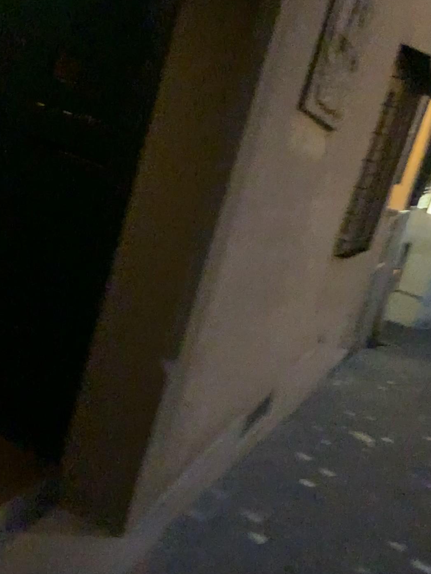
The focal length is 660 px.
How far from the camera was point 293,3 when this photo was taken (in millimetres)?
2166

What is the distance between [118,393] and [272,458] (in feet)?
7.66

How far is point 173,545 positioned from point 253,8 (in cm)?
203

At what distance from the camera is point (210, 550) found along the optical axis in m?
2.74

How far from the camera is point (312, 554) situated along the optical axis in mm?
3101

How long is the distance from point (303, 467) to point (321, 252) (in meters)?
1.46

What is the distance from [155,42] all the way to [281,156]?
0.89m

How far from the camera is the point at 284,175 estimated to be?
290 centimetres

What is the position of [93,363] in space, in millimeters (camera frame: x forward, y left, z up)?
(2207, 410, -256)

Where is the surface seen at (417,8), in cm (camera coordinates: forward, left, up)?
(451, -139, 192)

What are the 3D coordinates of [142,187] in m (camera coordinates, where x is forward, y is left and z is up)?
(2.07, 0.23, 0.31)

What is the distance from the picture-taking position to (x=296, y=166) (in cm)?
304

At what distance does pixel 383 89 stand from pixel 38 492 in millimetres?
3749

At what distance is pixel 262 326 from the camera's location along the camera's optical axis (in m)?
3.72

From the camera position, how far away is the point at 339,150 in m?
4.05

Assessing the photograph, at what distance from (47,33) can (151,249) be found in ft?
2.59

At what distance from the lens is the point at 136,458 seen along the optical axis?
2265 millimetres

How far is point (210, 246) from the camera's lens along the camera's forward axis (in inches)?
88.9
